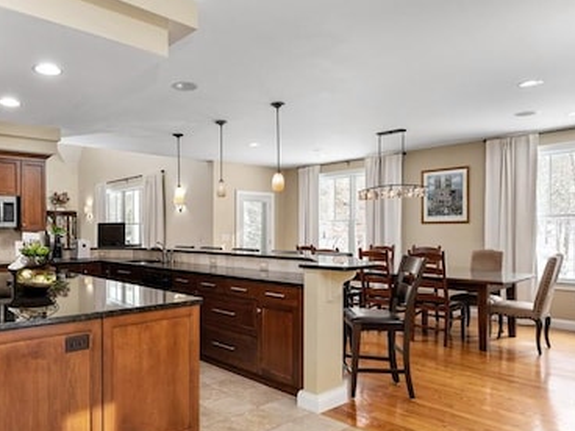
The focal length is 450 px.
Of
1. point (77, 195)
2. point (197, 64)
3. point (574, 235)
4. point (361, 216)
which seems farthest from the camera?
point (77, 195)

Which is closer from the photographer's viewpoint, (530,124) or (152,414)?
(152,414)

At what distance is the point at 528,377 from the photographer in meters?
4.25

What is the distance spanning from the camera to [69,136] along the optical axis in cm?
574

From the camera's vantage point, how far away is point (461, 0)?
2846 mm

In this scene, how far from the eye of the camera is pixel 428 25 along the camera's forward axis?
3147 mm

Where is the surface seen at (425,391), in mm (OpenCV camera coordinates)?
(1038, 1376, 3731)

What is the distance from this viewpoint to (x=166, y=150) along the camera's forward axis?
7.09m

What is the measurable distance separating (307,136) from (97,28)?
430cm

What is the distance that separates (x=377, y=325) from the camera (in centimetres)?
356

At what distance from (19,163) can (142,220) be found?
3575 mm

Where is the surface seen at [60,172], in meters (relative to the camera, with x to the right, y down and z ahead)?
(-5.40, -1.03, 9.99)

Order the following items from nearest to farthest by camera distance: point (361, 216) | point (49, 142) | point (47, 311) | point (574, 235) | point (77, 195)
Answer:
1. point (47, 311)
2. point (49, 142)
3. point (574, 235)
4. point (361, 216)
5. point (77, 195)

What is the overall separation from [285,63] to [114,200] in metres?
7.05

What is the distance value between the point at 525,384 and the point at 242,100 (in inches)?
138

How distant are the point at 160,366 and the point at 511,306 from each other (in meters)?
4.30

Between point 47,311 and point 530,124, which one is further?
point 530,124

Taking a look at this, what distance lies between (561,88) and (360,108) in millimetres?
1744

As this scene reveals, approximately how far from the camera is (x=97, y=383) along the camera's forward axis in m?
2.01

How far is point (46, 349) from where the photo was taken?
183cm

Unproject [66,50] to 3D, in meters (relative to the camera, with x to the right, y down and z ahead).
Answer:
(-1.27, -0.94, 2.44)

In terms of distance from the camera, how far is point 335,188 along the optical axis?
8882mm

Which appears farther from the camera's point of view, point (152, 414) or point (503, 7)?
point (503, 7)
